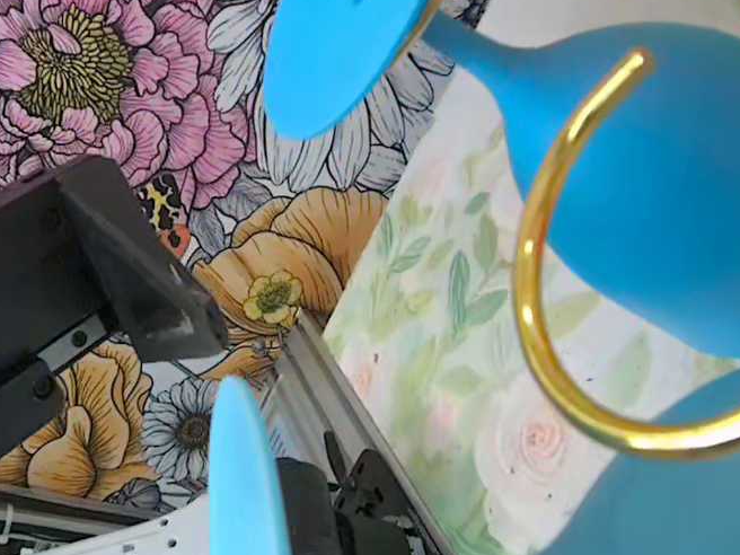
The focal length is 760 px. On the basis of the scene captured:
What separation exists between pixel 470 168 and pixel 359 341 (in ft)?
0.583

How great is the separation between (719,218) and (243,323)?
61.9 centimetres

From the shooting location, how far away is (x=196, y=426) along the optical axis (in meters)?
0.813

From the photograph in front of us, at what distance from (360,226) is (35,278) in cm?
56.4

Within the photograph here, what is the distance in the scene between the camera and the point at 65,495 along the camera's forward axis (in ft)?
2.572

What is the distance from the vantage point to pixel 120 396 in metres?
0.766

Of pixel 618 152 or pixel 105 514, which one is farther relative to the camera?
pixel 105 514

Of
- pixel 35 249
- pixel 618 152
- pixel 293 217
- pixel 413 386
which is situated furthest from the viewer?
pixel 293 217

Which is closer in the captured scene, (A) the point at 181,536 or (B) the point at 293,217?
(A) the point at 181,536

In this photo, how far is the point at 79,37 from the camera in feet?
2.017

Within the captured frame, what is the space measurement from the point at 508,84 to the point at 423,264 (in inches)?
17.76

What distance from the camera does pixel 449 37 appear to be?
0.192 m

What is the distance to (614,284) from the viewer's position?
0.231 meters

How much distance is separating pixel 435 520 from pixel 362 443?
0.376 feet

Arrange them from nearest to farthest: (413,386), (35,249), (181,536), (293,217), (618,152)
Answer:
(618,152)
(35,249)
(181,536)
(413,386)
(293,217)

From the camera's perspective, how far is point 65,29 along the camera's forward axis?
0.608 meters

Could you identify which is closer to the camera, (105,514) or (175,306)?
(175,306)

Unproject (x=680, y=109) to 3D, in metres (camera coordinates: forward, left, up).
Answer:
(0.206, -0.078, 0.040)

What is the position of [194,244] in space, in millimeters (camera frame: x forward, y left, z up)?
(729, 175, 28)

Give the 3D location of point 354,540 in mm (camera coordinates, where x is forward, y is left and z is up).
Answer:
(496, 13, -164)

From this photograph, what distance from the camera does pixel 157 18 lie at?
24.92 inches

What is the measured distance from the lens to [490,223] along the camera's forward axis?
1.965ft

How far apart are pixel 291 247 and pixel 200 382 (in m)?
0.169
